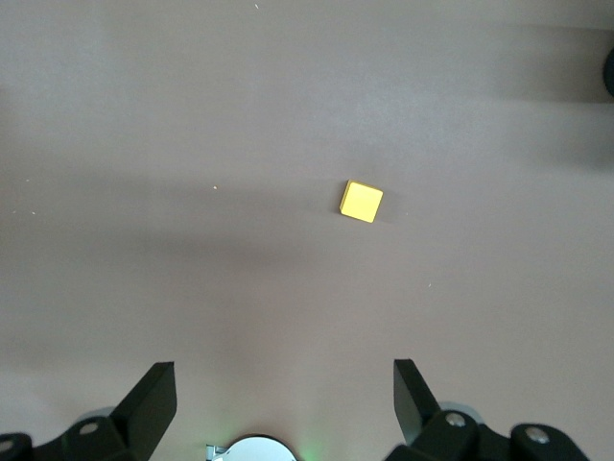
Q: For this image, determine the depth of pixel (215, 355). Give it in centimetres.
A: about 67.0cm
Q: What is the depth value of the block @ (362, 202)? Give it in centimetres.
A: about 54.8cm
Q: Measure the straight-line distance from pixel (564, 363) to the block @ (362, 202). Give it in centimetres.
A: about 47.3cm
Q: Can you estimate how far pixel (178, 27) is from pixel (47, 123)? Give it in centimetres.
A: about 26.2cm
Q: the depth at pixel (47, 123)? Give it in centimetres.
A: about 58.5cm
